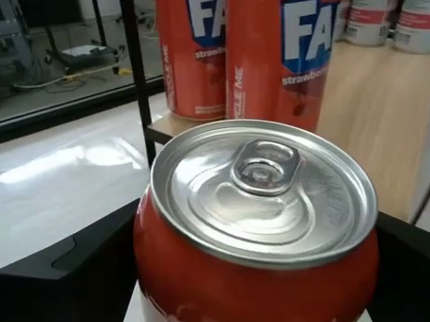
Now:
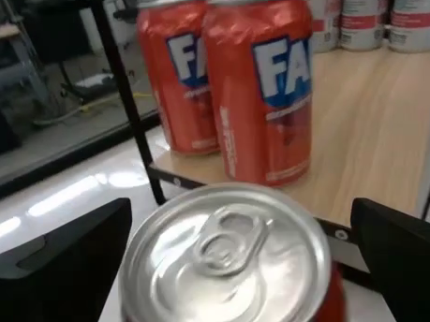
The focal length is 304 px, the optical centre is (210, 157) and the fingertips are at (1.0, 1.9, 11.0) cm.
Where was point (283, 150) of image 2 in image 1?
[292, 119]
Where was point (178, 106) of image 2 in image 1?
[186, 66]
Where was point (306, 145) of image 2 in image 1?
[314, 119]
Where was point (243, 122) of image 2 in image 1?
[258, 83]
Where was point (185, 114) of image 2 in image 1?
[192, 76]
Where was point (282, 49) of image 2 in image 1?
[311, 10]
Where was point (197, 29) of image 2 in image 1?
out of view
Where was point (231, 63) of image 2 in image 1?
[257, 18]
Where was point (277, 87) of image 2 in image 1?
[299, 50]
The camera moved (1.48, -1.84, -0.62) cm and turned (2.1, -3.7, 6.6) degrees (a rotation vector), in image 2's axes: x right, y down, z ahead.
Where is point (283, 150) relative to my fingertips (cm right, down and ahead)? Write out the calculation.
Match in image 1: (292, 119)
Lens distortion: small
With the camera's turn undone = (292, 119) rotated by (-2.1, 3.7, -6.6) degrees = (309, 119)
Shift in y = 119 − 150 = -31 px
Pixels from centre = 119 − 157 = -38 px
Depth = (focal length × move down − pixels from centre × move ahead) / shift = (304 × (-1.84) − (-38) × (-0.62)) / (-31) = (-559.36 − 23.56) / (-31) = -582.92 / (-31) = 18.8 cm
Right of the camera = (x − centre x) × depth / focal length = (283 − 210) × 18.8 / 304 = 4.5 cm
Down from the camera = (y − centre y) × depth / focal length = (150 − 157) × 18.8 / 304 = -0.4 cm
Offset = (right, down, depth) − fingertips = (4.5, -0.4, 18.8) − (1.0, 1.9, 11.0) = (3.5, -2.3, 7.8) cm
Between the fingers? no
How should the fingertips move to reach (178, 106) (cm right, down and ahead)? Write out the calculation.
Match in image 1: (186, 66)
Lens distortion: small
With the camera's turn undone = (186, 66) rotated by (-2.1, 3.7, -6.6) degrees = (196, 81)
Shift in y = 81 − 106 = -25 px
Pixels from centre = 81 − 157 = -76 px
Depth = (focal length × move down − pixels from centre × move ahead) / shift = (304 × (-1.84) − (-76) × (-0.62)) / (-25) = (-559.36 − 47.12) / (-25) = -606.48 / (-25) = 24.3 cm
Right of the camera = (x − centre x) × depth / focal length = (178 − 210) × 24.3 / 304 = -2.6 cm
Down from the camera = (y − centre y) × depth / focal length = (106 − 157) × 24.3 / 304 = -4.1 cm
Offset = (right, down, depth) − fingertips = (-2.6, -4.1, 24.3) − (1.0, 1.9, 11.0) = (-3.6, -6.0, 13.3) cm
Between the fingers? no
